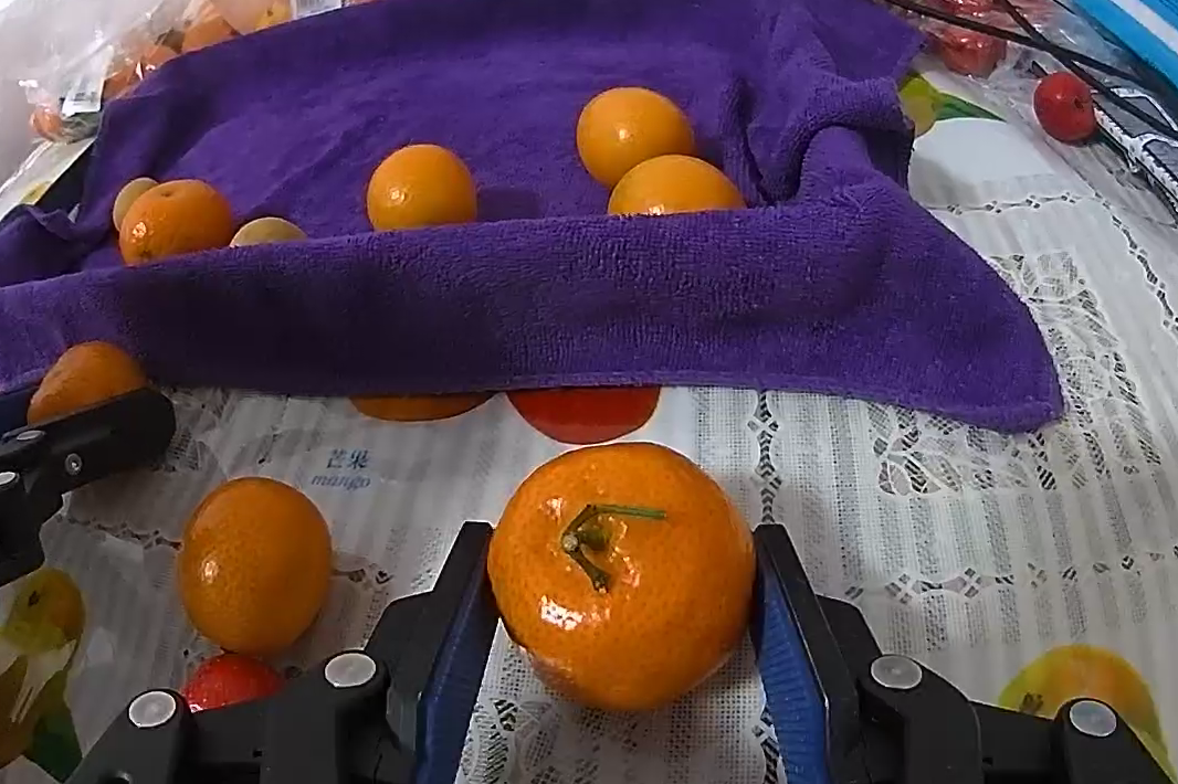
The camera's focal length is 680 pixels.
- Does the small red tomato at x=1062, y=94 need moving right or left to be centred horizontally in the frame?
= left
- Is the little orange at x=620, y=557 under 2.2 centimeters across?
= No
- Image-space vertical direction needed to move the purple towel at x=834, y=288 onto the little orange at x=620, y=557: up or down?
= down
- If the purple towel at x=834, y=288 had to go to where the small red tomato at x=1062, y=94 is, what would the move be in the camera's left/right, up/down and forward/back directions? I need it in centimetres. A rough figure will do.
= right by 12 / up by 9 / forward by 7
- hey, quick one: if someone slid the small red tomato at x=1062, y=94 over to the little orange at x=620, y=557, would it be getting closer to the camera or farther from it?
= closer
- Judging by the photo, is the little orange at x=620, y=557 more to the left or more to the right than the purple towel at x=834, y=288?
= left
